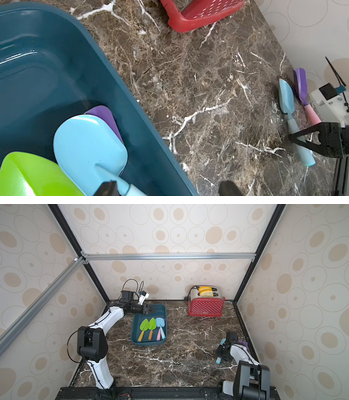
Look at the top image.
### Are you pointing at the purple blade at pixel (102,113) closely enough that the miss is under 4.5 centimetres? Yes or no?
no

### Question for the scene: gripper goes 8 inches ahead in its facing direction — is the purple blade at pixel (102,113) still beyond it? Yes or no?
no

